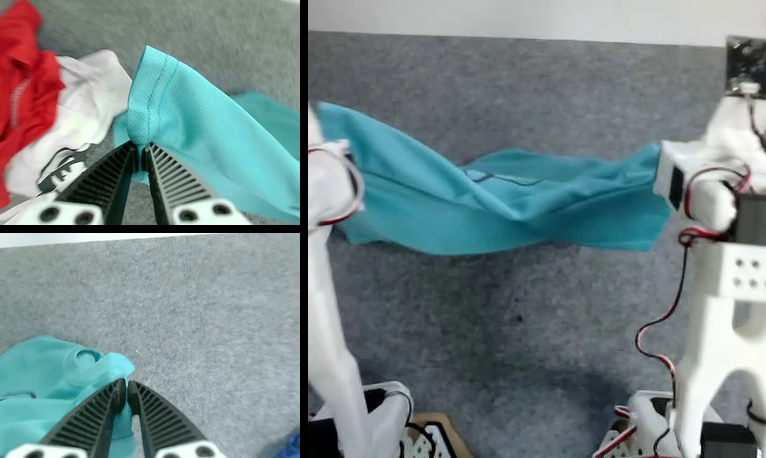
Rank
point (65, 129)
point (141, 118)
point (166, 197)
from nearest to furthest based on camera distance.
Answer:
point (166, 197), point (141, 118), point (65, 129)

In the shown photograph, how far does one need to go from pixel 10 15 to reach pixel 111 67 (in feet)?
0.482

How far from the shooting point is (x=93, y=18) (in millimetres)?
337

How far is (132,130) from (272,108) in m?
0.263

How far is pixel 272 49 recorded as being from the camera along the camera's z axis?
1.153 ft

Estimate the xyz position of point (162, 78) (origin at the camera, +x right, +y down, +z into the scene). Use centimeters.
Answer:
(1.0, -2.0, 13.0)

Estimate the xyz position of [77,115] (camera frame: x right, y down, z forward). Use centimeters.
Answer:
(-9.2, 0.6, 28.9)

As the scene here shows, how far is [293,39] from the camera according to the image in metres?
0.360

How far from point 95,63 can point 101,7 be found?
9.6 centimetres

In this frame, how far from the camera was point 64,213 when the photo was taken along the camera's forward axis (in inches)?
2.78

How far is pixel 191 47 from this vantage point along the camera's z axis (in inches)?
13.38

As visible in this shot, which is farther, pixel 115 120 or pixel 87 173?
pixel 115 120

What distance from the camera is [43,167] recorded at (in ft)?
0.882

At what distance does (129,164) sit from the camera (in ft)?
0.388

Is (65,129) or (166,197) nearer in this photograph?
(166,197)

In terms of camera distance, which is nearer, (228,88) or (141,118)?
(141,118)

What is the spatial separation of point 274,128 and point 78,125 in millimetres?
274

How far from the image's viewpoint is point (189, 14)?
1.151 feet

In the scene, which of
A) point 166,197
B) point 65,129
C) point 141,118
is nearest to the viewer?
point 166,197

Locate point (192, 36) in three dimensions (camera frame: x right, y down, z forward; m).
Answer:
(0.075, -0.120, 0.344)

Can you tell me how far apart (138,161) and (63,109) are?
0.636 ft

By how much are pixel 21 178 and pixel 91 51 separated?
0.649 feet

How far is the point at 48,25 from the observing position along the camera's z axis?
0.327 meters
